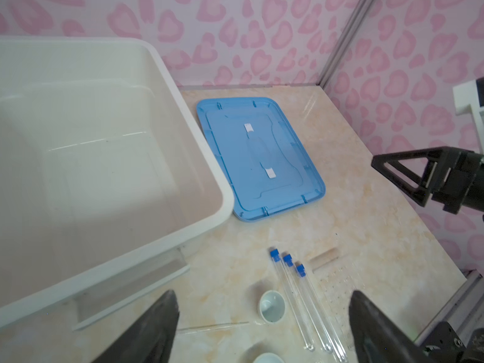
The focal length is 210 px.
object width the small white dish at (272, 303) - 5 cm
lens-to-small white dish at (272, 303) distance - 35 cm
